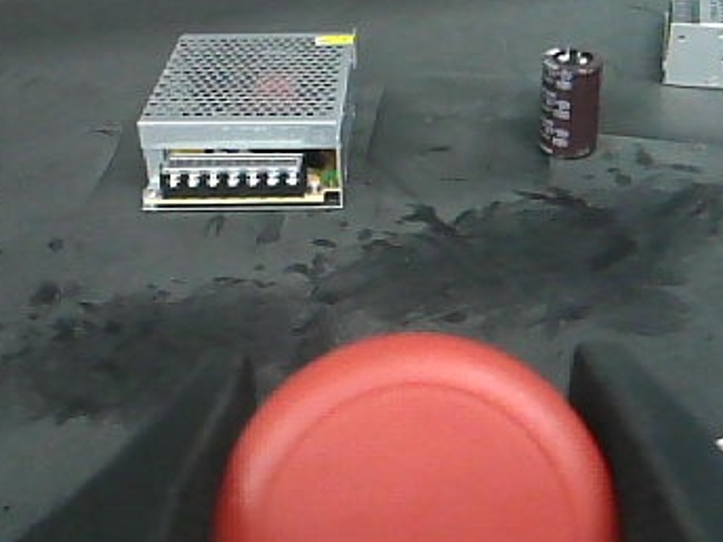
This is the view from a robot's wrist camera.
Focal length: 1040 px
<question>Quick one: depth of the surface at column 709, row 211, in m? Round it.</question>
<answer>About 0.48 metres.</answer>
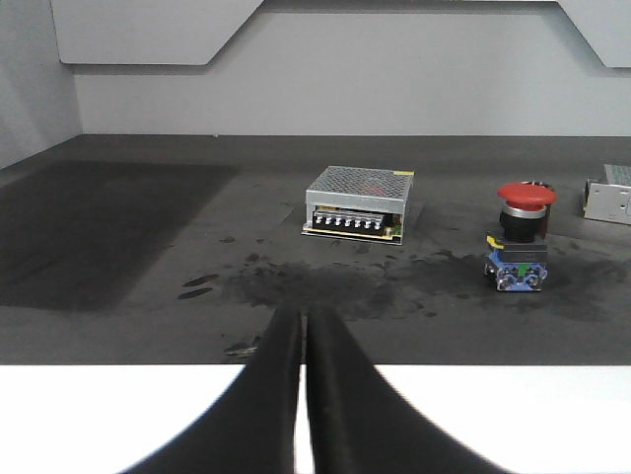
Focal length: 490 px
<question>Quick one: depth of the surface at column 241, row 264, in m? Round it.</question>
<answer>About 0.41 metres.</answer>
